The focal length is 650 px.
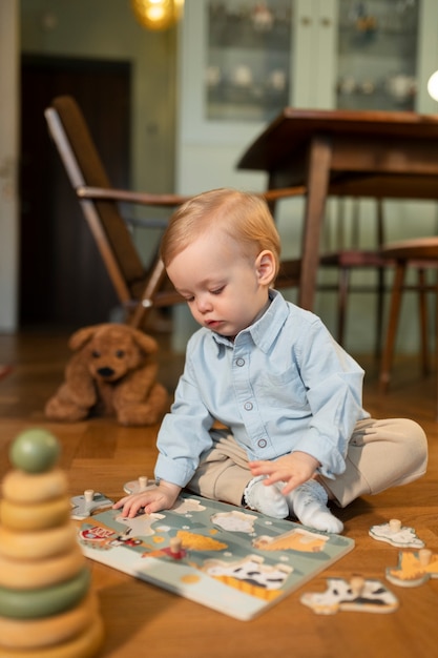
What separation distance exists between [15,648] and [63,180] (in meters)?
5.33

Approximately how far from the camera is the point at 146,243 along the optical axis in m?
5.50

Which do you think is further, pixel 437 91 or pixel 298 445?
pixel 437 91

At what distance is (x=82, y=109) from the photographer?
5.51m

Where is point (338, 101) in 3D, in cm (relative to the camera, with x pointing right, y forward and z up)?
(64, 346, 121)

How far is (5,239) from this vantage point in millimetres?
4398

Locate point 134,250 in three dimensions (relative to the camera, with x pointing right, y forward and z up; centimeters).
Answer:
(-29, 224, 27)

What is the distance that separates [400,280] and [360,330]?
4.26ft

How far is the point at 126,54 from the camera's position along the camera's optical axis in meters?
5.30

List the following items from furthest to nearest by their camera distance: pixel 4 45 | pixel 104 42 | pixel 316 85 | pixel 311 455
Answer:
pixel 104 42 > pixel 4 45 > pixel 316 85 > pixel 311 455

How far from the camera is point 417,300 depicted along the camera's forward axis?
350 centimetres

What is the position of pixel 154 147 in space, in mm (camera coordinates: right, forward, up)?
(-542, 5480, 1532)

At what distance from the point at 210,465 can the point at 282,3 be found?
3040 mm

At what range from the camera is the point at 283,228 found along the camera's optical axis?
11.1 feet

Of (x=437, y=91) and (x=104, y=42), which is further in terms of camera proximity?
(x=104, y=42)

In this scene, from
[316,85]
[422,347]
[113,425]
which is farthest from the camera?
[316,85]

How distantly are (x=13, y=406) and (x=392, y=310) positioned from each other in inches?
50.2

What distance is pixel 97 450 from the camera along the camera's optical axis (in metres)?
1.45

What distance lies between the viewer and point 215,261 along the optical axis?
3.16 ft

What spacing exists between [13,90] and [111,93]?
1388 millimetres

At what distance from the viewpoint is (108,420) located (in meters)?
1.79

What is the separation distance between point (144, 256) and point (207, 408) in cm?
456

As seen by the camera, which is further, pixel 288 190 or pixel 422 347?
pixel 422 347
